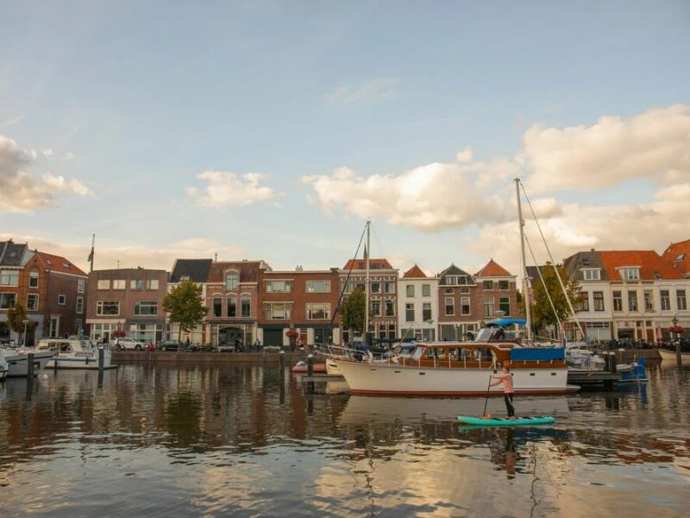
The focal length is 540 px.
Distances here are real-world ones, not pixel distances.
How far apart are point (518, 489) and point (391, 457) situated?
166 inches

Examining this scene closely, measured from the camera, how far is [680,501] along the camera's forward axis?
12.0 m

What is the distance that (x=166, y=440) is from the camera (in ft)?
61.1

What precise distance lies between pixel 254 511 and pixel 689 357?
58.4 meters

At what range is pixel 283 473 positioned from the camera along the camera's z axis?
14.3 meters

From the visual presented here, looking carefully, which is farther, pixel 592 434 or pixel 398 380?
pixel 398 380

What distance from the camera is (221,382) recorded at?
1586 inches

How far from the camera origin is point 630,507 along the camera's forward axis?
1159cm

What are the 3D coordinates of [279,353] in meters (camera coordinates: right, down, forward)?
(-7.08, 10.27, 58.34)

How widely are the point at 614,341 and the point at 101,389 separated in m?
57.4

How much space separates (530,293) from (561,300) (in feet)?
49.2

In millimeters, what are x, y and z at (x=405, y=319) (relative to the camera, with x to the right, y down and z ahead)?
(8385, 8266, 74000)

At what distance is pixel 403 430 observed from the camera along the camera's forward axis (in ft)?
66.7

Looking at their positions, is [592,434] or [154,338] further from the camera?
[154,338]

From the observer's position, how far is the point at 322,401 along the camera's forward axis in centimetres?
2972

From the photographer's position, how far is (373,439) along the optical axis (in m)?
18.8

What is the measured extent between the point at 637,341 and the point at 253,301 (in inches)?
1993

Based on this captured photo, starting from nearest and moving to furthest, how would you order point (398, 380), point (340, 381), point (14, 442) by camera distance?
point (14, 442) < point (398, 380) < point (340, 381)

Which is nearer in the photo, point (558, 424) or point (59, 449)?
point (59, 449)

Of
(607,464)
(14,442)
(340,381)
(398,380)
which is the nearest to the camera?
(607,464)

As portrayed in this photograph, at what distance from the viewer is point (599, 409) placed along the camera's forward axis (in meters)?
25.8

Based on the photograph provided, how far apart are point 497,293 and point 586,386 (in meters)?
37.8

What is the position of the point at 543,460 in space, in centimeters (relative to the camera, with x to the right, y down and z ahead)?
(572, 580, 1545)
